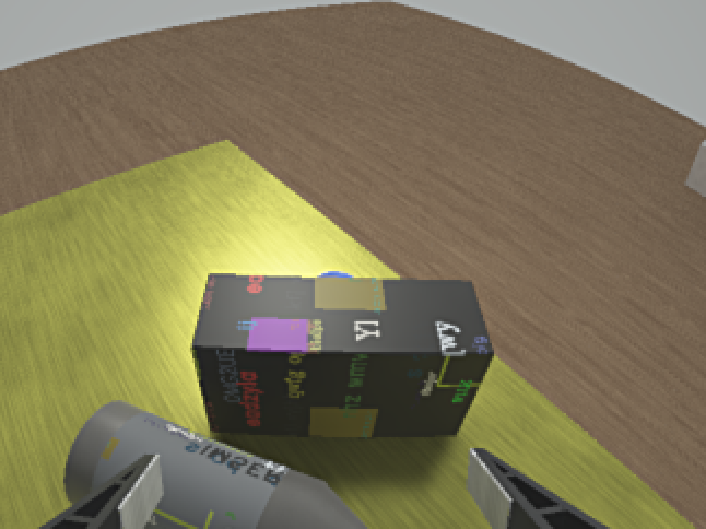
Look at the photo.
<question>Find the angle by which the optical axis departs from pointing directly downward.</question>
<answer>50°</answer>
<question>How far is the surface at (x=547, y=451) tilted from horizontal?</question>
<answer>0°</answer>
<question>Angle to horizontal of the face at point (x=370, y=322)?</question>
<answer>0°</answer>
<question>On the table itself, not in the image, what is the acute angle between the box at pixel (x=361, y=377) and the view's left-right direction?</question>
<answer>3°</answer>
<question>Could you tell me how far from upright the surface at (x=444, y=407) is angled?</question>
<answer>0°</answer>
